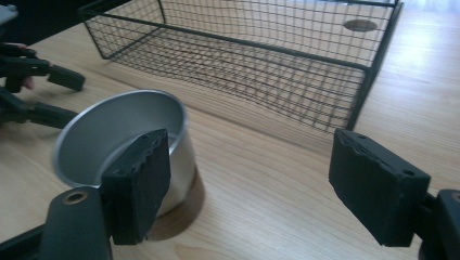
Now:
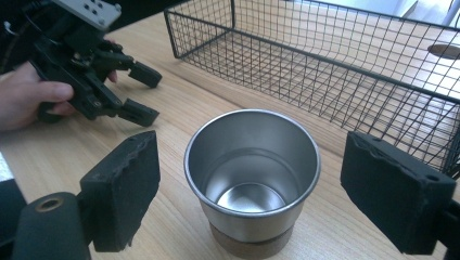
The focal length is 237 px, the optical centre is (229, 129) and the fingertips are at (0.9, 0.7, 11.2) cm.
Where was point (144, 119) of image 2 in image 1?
[60, 121]
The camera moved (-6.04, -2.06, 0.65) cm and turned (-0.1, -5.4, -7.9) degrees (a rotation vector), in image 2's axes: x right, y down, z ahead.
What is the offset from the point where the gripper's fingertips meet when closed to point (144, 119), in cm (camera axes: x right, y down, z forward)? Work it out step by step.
Match in image 1: (60, 121)
Lens distortion: small
Without the rotation = (60, 121) rotated by (0.1, 5.4, 7.9) degrees = (94, 101)
Disparity in x = 94 - 144 = -50 px
Pixels from centre = 94 - 229 = -135 px
Depth = (focal length · move right - pixels from centre · move ahead) / disparity = (237 · (-6.04) - (-135) · 0.65) / (-50) = (-1431.48 - (-87.75)) / (-50) = -1343.73 / (-50) = 26.9 cm
Right of the camera = (x - centre x) · depth / focal length = (144 - 229) · 26.9 / 237 = -9.6 cm
Down from the camera = (y - centre y) · depth / focal length = (119 - 129) · 26.9 / 237 = -1.1 cm
Offset = (right, down, depth) - fingertips = (-9.6, -1.1, 26.9) - (0.9, 0.7, 11.2) = (-10.5, -1.8, 15.7) cm
Between the fingers? no
